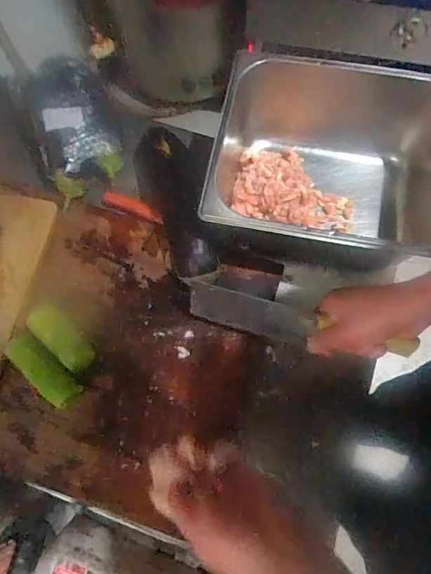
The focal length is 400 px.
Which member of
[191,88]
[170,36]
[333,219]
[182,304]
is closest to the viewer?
[182,304]

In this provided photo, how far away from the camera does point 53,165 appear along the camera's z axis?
1.937 ft

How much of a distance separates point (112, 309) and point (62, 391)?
12.6cm

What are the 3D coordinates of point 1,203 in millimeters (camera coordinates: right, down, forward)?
(-314, -122, 589)

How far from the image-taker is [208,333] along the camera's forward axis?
0.559 metres

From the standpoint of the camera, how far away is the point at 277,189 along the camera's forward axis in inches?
23.06

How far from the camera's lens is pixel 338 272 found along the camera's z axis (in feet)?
1.940

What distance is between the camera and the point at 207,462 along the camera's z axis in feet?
1.287

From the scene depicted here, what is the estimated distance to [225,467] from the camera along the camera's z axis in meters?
0.389

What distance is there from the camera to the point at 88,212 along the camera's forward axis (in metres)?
0.607

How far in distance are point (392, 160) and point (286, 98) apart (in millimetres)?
200

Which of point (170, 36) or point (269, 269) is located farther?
point (170, 36)

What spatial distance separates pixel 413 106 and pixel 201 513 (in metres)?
0.609

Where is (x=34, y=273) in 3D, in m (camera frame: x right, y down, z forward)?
(-0.259, -0.020, 0.572)

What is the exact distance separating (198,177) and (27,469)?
1.535 ft

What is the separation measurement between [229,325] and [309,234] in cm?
17.2

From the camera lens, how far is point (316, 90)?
0.590 meters

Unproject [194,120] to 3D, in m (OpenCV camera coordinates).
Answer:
(-0.077, -0.602, 1.446)

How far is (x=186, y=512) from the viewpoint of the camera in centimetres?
35.8

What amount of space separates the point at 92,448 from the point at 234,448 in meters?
0.206

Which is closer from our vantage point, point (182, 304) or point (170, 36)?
point (182, 304)

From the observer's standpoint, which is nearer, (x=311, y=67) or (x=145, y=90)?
(x=311, y=67)

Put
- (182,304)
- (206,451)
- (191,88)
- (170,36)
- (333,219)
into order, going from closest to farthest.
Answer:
(206,451) → (182,304) → (333,219) → (170,36) → (191,88)
